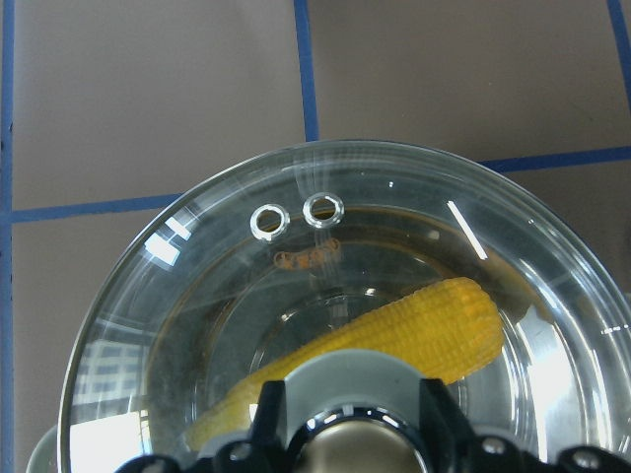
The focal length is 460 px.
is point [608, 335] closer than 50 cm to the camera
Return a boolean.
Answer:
true
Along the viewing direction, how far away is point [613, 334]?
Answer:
18.8 cm
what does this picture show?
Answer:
a robot gripper is over a clear glass lid with a yellow ear of corn visible beneath it, on a tiled surface.
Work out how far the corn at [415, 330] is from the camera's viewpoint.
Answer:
23.3 cm
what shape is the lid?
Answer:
it's round.
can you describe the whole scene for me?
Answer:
a see-through lid sits in the middle of a grey-brown tiled surface with blue lines between the tiles, and a piece of corn can be seen through it. dark gripper parts come in from the bottom edge, around the lid's knob. bright reflections shine on the glass.
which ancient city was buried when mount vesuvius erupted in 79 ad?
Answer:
pompeii
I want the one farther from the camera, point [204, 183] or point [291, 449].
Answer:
point [204, 183]
